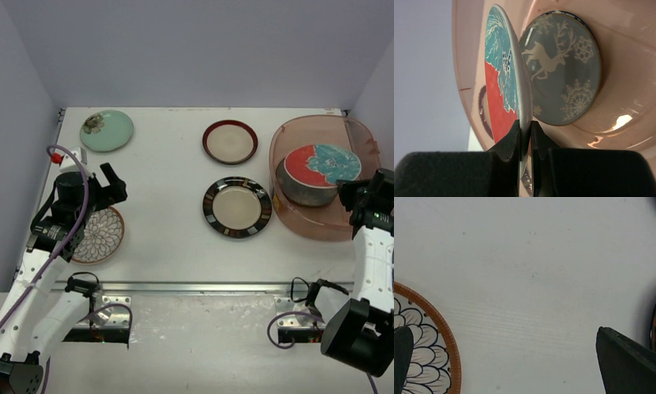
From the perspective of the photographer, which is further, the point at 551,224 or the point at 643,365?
the point at 551,224

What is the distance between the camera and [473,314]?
0.35 m

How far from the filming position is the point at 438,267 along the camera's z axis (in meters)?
0.35

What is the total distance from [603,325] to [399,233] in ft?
0.90

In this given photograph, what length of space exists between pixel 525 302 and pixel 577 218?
0.473 ft

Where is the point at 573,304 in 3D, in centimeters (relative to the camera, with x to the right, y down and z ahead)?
(6.2, 1.2, 39.6)

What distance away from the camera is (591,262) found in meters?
0.42

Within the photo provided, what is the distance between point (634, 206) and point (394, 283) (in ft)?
1.18

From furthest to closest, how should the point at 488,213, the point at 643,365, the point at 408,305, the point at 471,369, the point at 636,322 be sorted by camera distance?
the point at 636,322, the point at 488,213, the point at 471,369, the point at 408,305, the point at 643,365

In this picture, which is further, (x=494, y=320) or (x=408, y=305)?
(x=494, y=320)

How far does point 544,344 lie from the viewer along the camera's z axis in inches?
14.62

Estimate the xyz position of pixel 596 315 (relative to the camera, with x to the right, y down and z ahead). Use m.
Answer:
(0.093, 0.026, 0.404)

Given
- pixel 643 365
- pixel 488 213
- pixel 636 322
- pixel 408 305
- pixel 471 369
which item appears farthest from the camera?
pixel 636 322

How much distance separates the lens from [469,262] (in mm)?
361

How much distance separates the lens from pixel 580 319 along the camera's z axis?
0.40m

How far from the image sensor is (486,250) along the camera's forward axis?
371 mm

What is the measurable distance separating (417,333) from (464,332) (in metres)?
0.05

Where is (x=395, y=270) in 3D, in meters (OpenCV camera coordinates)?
(-0.142, -0.027, 0.330)

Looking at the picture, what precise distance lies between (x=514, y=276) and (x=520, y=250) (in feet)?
0.11

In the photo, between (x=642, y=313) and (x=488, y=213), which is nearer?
(x=488, y=213)

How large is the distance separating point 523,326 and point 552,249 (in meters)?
0.11

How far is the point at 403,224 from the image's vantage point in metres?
0.34

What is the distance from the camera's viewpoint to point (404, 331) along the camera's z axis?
140mm
